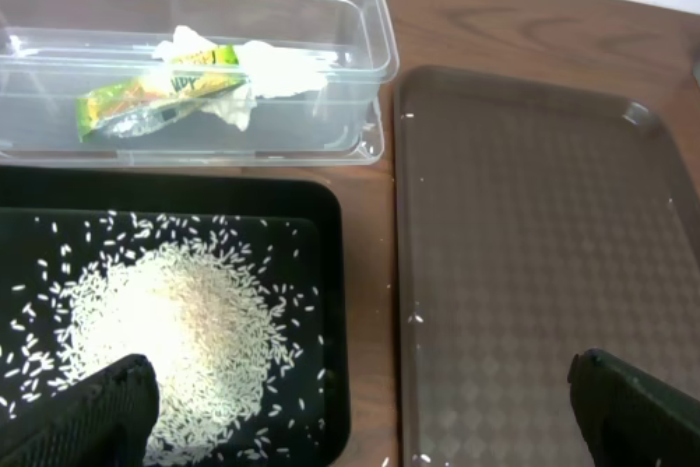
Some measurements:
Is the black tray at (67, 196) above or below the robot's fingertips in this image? above
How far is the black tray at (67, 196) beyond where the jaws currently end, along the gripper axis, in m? ~0.218m
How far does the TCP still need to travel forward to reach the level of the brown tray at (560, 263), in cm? ~25.7cm
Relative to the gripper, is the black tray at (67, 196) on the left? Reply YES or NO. YES
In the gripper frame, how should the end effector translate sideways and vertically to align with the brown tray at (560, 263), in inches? right: 6.7in / down: 5.2in
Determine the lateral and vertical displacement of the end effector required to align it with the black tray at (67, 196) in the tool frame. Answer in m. left: 0.206m / down: 0.054m
